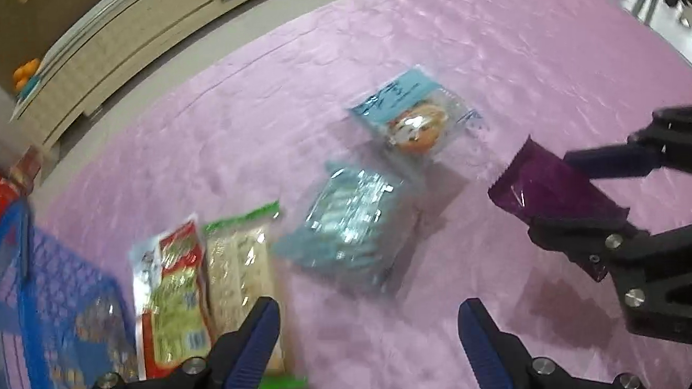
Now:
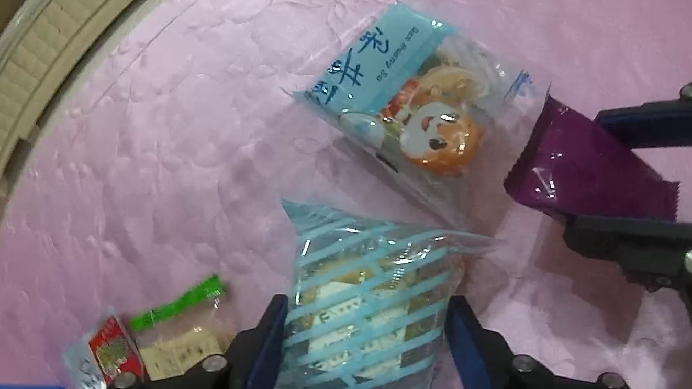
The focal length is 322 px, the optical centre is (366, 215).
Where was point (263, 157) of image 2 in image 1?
[319, 144]
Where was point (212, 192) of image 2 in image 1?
[284, 158]
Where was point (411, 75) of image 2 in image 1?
[409, 107]
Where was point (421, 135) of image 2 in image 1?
[405, 135]
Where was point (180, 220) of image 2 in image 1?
[259, 171]
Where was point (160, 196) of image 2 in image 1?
[248, 156]
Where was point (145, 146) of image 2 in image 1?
[241, 126]
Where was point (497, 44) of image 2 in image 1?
[475, 100]
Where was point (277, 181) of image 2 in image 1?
[326, 158]
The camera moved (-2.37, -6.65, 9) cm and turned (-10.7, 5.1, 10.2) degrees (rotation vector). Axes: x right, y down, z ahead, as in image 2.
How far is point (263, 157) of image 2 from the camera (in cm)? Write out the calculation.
Match in image 1: (319, 144)
Lens distortion: small
Corrected for the turn = (319, 144) rotated by (10.7, -5.1, -10.2) degrees = (267, 89)
Disparity in y = 89 - 157 = -68 px
Pixels from centre = 89 - 215 = -126 px
Depth = (focal length × move down - pixels from centre × move ahead) / disparity = (322 × (-6.65) - (-126) × 9) / (-68) = (-2141.3 - (-1134)) / (-68) = -1007.3 / (-68) = 14.8 cm
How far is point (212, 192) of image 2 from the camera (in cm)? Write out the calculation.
Match in image 1: (284, 158)
Lens distortion: too large to triangulate
Depth by eye ≈ 14.8 cm
